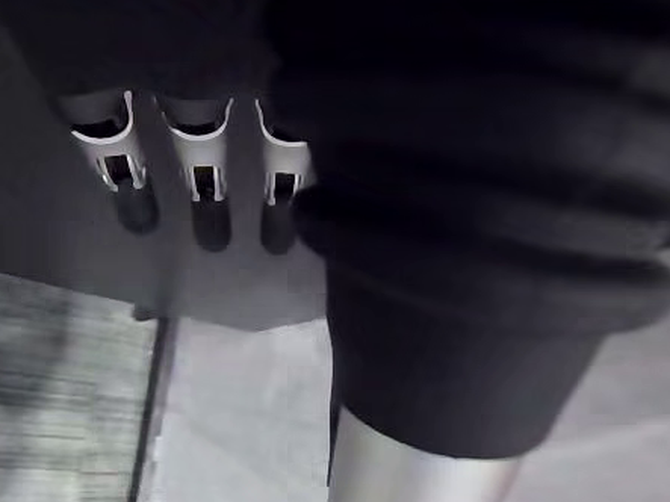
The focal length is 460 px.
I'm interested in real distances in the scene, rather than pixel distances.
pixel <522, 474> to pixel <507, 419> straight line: 0.223 meters.
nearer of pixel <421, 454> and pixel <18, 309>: Pixel <421, 454>.
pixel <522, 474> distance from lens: 0.250 meters.
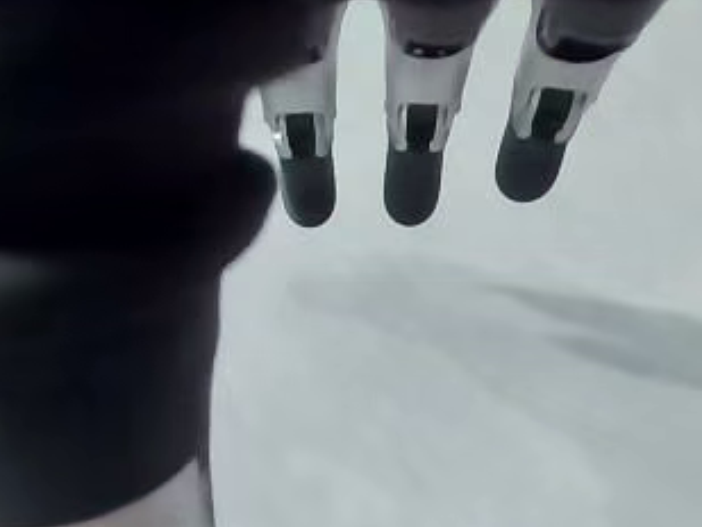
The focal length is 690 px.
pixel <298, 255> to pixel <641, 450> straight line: 0.101 meters.
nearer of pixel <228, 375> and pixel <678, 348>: Pixel <228, 375>.
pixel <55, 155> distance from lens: 0.047 meters.
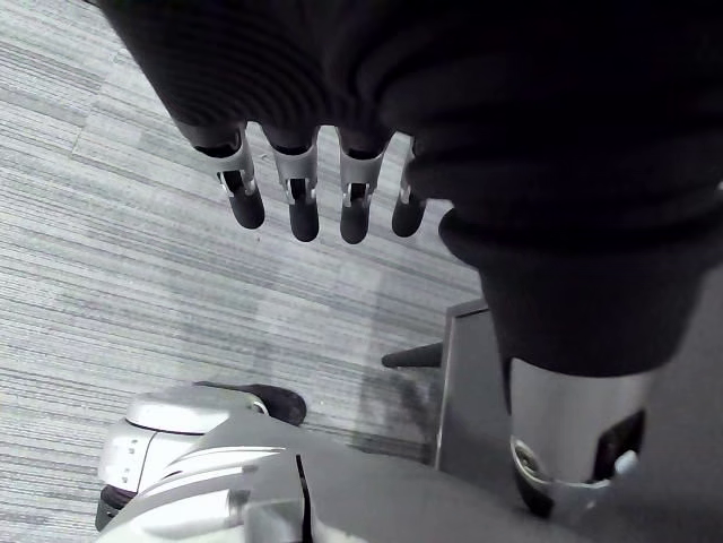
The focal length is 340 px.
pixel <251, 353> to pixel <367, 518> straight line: 0.531 meters.
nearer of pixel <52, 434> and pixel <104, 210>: Pixel <52, 434>.
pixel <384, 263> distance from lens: 0.677 meters.
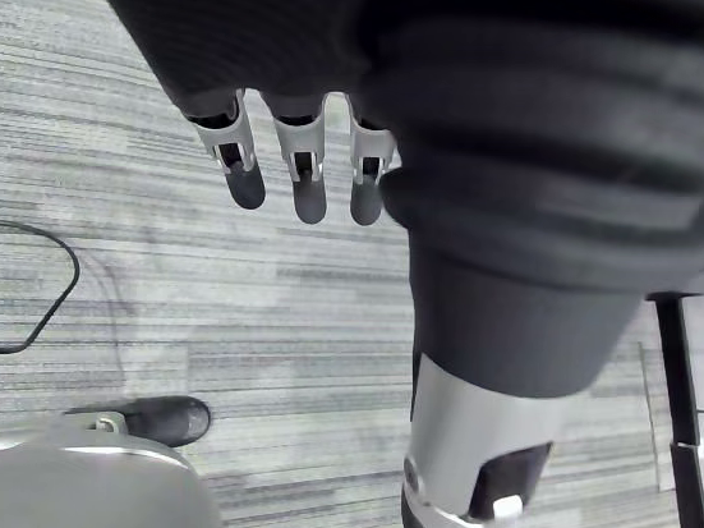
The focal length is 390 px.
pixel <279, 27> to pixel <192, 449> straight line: 0.619 meters.
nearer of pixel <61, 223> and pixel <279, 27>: Pixel <279, 27>.
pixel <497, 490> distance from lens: 0.082 meters.
